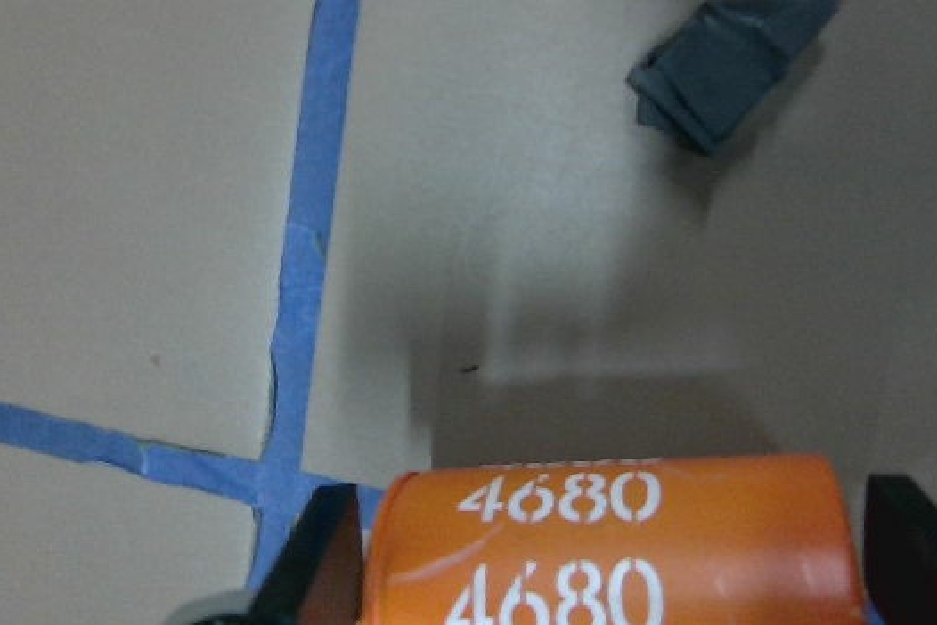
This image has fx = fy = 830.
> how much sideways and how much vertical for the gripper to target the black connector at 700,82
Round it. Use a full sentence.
The in-plane displacement between the gripper axis and the black connector at 700,82 amounts to 2cm right and 8cm up.
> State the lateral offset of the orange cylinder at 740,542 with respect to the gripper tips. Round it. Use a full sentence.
The left/right gap between the gripper fingers and the orange cylinder at 740,542 measures 2cm right.
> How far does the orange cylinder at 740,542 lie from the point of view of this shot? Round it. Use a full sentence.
Seen from the camera, the orange cylinder at 740,542 lies at a depth of 13cm.
